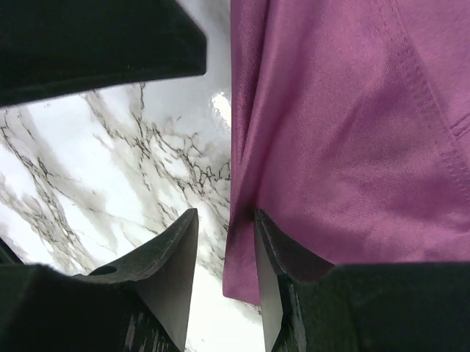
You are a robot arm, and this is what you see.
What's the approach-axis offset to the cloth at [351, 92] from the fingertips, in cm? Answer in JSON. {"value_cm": 3.4}
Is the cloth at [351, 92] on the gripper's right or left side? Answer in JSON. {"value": "right"}
